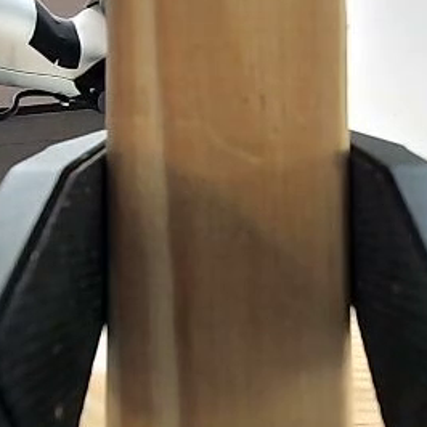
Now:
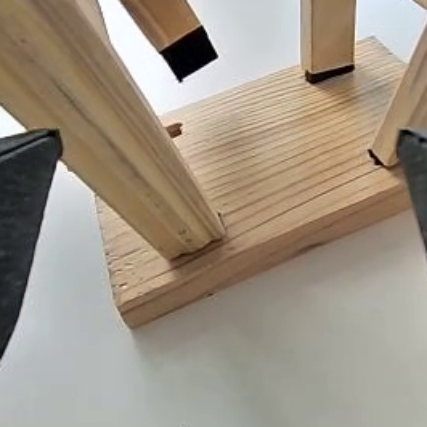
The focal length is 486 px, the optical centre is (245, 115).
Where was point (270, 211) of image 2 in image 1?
out of view
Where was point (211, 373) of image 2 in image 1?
out of view
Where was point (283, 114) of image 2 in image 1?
hidden
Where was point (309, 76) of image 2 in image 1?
out of view
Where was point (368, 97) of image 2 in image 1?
out of view
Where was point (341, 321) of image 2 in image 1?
out of view
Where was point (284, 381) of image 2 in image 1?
out of view
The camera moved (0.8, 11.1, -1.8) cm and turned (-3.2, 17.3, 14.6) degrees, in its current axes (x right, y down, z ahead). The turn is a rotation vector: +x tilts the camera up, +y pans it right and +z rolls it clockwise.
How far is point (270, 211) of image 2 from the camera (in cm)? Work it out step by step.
In image 1: out of view, so can't triangulate
Depth ≈ 26.8 cm
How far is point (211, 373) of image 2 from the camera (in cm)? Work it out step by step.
In image 1: out of view, so can't triangulate
Depth ≈ 23.5 cm
